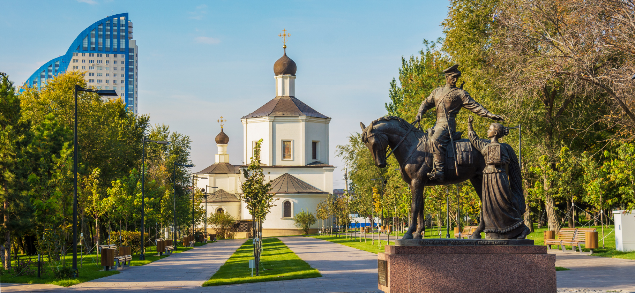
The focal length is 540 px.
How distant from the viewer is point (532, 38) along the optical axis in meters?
25.5

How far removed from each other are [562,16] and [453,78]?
56.2ft

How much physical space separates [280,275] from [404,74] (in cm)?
4379

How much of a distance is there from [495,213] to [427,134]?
1918mm

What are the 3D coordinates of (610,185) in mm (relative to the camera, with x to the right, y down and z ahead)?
(12962, 1735, 24031)

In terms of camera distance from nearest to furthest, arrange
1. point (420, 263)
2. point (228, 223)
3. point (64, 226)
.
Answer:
point (420, 263) < point (64, 226) < point (228, 223)

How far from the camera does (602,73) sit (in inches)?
911

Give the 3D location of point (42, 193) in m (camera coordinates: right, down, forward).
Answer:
(-10.16, 1.75, 20.08)

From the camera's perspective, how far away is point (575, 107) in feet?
102

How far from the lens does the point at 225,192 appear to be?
72.5 metres

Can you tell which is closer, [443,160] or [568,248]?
[443,160]

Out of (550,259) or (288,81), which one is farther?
(288,81)

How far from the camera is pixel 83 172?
29.1m

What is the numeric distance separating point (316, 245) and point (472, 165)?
28.8m

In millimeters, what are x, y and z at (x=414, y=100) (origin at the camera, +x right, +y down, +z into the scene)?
(8132, -3869, 45500)

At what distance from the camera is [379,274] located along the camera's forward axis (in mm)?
9859

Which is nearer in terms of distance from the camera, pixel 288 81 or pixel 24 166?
pixel 24 166

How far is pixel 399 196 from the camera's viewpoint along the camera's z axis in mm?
37312

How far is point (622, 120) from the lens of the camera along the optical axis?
24422mm

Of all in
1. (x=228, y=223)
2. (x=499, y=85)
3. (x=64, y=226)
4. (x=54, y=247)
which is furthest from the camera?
(x=228, y=223)

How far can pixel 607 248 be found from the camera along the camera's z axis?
23.3m

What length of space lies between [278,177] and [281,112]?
8.10 metres

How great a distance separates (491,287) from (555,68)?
53.1ft
